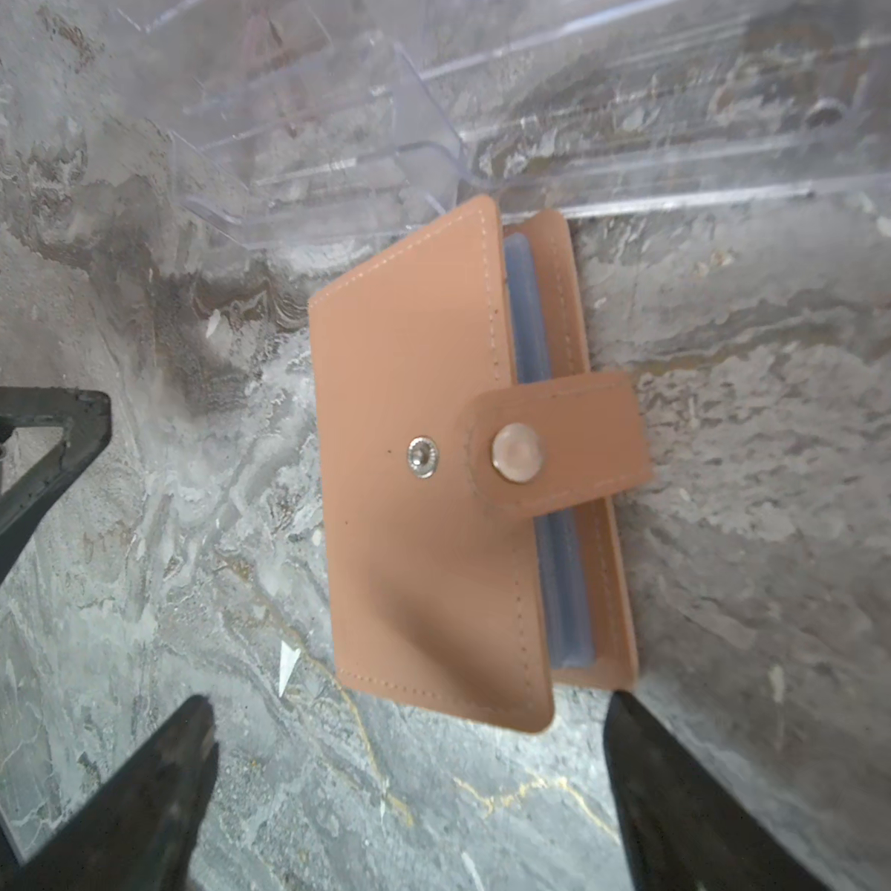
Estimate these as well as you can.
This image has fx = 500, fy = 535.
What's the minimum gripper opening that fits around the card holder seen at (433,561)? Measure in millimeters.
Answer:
82
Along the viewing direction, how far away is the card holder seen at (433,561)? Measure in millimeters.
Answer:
114
